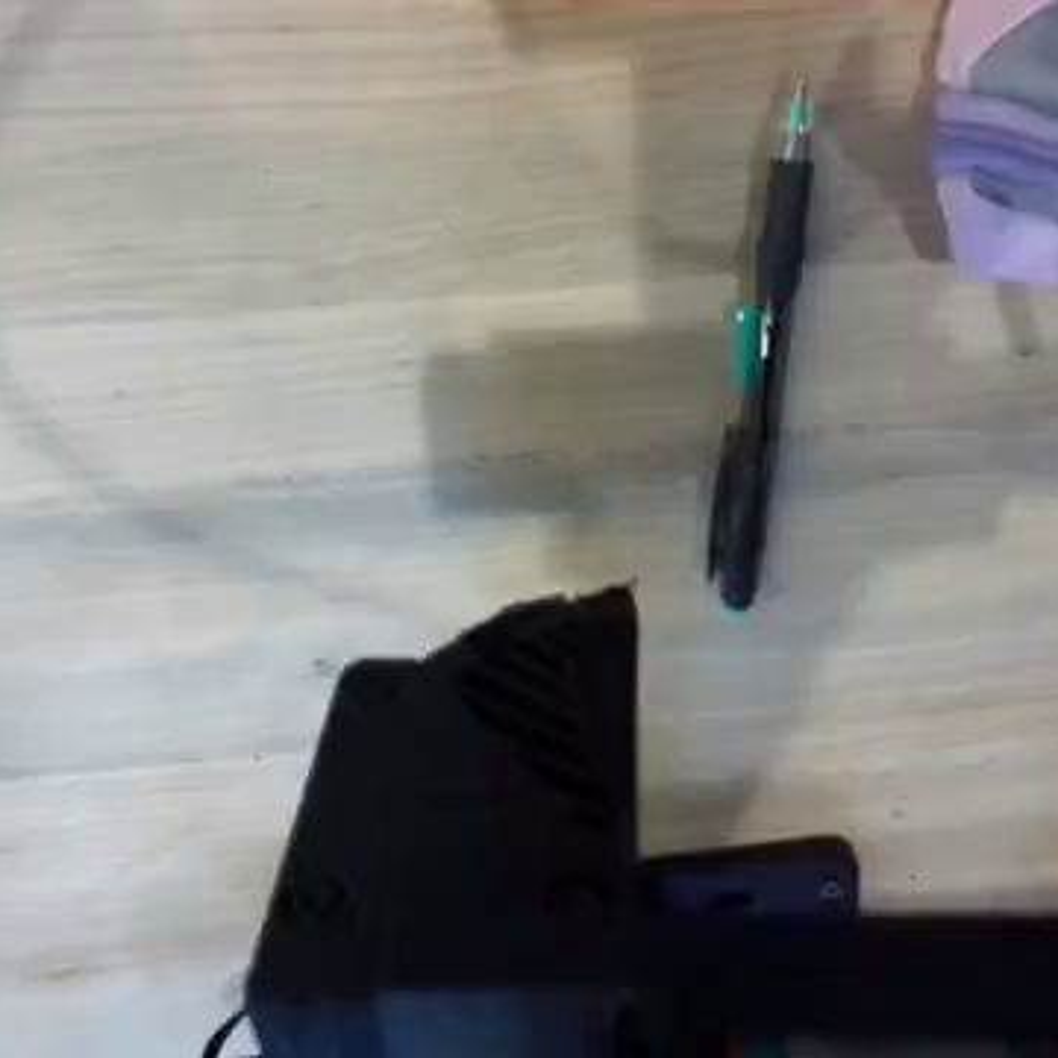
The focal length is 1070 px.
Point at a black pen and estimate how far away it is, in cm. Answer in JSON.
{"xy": [762, 321], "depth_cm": 28.6}
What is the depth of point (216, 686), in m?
0.32
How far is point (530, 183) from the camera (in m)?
0.27
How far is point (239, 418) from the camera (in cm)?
29.0
